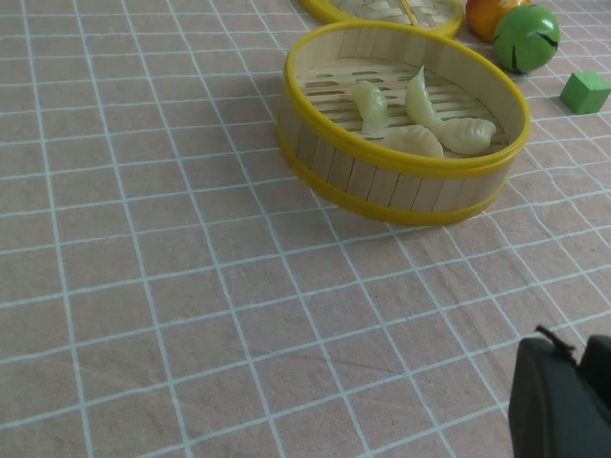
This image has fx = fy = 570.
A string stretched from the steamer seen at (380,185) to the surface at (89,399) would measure 25.2 cm.
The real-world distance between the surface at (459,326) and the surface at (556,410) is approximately 34.6 cm.
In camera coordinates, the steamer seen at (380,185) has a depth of 45.1 cm.
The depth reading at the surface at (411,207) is 46.7 cm.
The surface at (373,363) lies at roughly 38.5 cm from the camera.
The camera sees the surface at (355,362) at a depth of 38.4 cm.
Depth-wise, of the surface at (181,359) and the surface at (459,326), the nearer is the surface at (181,359).
